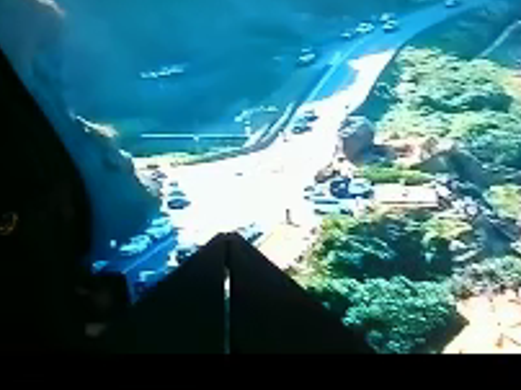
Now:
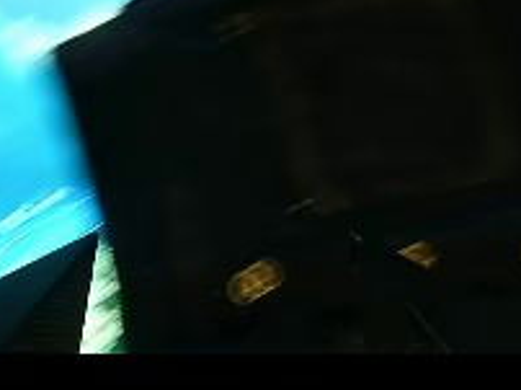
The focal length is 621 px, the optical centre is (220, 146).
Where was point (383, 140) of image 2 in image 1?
out of view
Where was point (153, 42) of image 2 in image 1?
out of view
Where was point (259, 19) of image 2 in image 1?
out of view
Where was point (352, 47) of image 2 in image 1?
out of view
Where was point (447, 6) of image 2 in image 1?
out of view
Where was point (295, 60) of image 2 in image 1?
out of view
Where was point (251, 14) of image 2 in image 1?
out of view
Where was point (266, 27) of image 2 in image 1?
out of view
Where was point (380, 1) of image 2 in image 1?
out of view
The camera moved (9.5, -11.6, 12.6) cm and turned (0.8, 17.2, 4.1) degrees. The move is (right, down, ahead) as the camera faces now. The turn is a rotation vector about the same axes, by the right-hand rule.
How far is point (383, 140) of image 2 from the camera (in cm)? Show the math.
Match in image 1: out of view, so can't triangulate
Depth by eye ≈ 33.5 cm
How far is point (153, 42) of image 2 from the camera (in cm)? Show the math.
Match in image 1: out of view, so can't triangulate
Depth by eye ≈ 35.6 cm
